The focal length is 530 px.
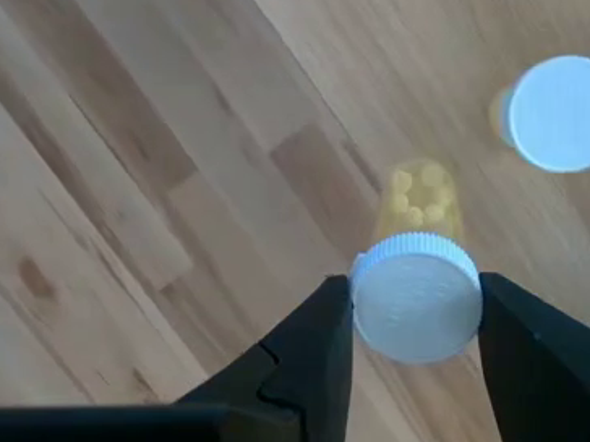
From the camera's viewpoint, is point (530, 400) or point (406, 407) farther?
point (406, 407)

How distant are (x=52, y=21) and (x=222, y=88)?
0.121 meters

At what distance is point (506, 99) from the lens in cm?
11.7

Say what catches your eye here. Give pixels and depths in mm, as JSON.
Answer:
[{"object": "yellow bottle", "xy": [412, 279], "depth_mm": 97}]

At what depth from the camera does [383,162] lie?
18.3cm

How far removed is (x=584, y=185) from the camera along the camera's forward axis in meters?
0.167

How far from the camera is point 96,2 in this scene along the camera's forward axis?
0.349 meters

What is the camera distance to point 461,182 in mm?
177

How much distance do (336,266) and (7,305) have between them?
0.247 metres

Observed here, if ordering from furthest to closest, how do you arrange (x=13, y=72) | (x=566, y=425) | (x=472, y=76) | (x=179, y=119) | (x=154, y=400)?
(x=154, y=400) → (x=13, y=72) → (x=179, y=119) → (x=472, y=76) → (x=566, y=425)

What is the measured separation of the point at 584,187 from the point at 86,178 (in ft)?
1.043

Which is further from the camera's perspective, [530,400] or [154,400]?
[154,400]

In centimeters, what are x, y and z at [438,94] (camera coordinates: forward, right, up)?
(17.3, 4.9, 4.3)

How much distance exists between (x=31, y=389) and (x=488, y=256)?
14.86 inches

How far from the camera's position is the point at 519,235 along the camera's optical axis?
0.176 m

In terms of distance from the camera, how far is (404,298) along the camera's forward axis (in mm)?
98

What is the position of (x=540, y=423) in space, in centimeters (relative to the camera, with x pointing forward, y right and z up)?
(6.9, 3.4, -2.8)

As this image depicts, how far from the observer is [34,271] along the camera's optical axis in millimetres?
403
